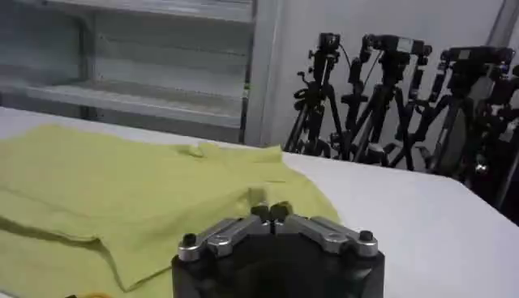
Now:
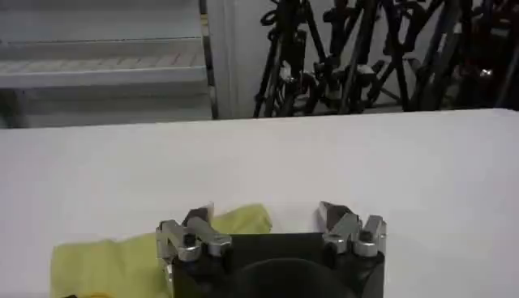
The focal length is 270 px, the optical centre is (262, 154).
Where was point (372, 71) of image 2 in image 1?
[383, 150]
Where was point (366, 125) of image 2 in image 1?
[335, 166]
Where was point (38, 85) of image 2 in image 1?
[116, 109]
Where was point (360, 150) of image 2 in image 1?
[322, 177]
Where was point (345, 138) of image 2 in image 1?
[316, 170]
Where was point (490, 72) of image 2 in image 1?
[485, 168]
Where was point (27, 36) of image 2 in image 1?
[119, 76]
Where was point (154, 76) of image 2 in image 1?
[200, 118]
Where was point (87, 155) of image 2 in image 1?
[145, 144]
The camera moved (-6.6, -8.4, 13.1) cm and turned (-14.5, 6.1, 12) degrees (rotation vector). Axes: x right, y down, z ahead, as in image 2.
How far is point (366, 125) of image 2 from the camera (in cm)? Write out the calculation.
Same point in image 1: (335, 166)
Lens distortion: small
Without the rotation = (335, 166) rotated by (14.5, -6.1, -12) degrees = (300, 85)
Disparity in x = 300 - 366 = -66 px
Pixels from centre = 300 - 262 = 38 px
Depth = (focal length * move right - pixels from centre * move ahead) / disparity = (270 * (-6.6) - 38 * 13.1) / (-66) = (-1782 - 497.8) / (-66) = -2279.8 / (-66) = 34.5 cm
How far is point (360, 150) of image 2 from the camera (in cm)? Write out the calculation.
Same point in image 1: (322, 177)
Lens distortion: small
Without the rotation = (322, 177) rotated by (14.5, -6.1, -12) degrees = (289, 99)
Disparity in x = 289 - 360 = -71 px
Pixels from centre = 289 - 262 = 27 px
Depth = (focal length * move right - pixels from centre * move ahead) / disparity = (270 * (-6.6) - 27 * 13.1) / (-71) = (-1782 - 353.7) / (-71) = -2135.7 / (-71) = 30.1 cm
